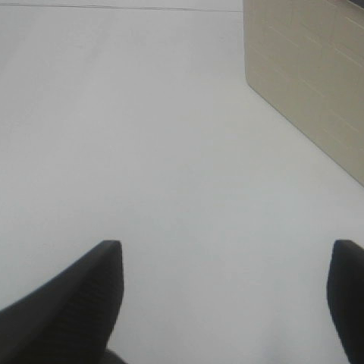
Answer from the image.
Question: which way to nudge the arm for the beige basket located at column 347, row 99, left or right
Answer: right

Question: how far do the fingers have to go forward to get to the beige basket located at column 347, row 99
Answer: approx. 27.8 cm

